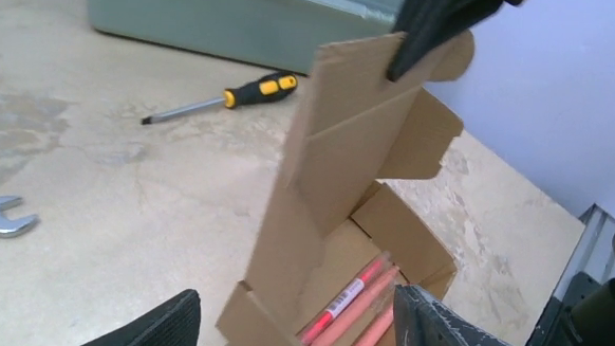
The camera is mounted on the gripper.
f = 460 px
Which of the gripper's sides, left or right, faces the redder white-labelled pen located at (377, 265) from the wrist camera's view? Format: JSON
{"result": "right"}

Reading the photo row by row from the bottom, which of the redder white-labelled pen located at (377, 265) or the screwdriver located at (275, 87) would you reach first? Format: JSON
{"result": "the redder white-labelled pen"}

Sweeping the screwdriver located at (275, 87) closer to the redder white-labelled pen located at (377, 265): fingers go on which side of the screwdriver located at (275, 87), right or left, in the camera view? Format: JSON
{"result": "left"}

